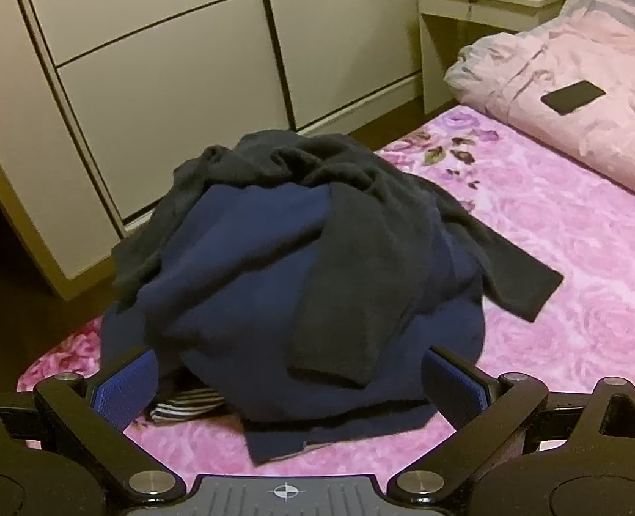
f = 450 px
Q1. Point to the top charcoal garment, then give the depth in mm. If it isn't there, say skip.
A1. x=348, y=258, 530 mm

